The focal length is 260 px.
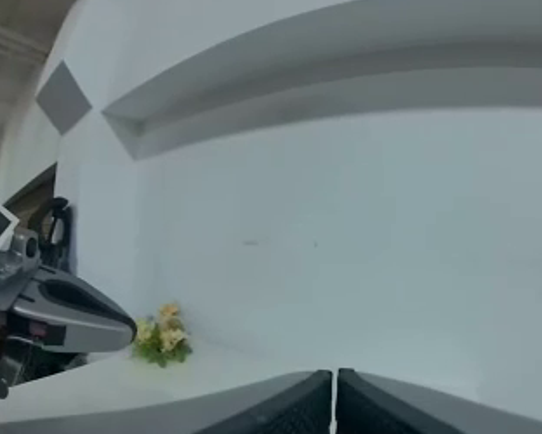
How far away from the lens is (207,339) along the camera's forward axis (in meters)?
0.724

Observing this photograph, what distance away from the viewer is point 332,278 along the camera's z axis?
52.8cm

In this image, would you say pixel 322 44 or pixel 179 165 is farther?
pixel 179 165

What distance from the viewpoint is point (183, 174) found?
826mm

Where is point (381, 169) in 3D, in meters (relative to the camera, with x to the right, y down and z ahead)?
(0.215, -0.100, 0.490)

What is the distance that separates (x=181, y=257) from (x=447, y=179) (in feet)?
2.411

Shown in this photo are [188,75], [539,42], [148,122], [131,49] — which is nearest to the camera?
[539,42]

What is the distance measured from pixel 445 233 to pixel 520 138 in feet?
0.784

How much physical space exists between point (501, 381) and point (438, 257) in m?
0.282

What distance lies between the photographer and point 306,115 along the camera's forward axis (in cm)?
60.0

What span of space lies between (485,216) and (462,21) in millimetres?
381

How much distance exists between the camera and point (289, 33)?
0.510 metres

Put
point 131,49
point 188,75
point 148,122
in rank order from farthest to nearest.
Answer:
point 148,122, point 131,49, point 188,75

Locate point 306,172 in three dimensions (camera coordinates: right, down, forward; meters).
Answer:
(0.077, -0.100, 0.585)

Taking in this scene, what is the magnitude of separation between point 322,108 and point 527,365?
694mm

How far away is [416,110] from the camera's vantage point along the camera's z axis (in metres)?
0.459

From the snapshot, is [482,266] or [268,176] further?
[268,176]

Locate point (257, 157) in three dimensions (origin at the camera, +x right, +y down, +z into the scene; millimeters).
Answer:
(-35, -149, 666)

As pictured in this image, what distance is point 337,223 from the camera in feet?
1.749

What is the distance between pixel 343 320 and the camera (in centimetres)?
50.7

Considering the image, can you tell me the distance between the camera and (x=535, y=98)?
32.1 centimetres

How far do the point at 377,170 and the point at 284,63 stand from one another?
1.193 ft
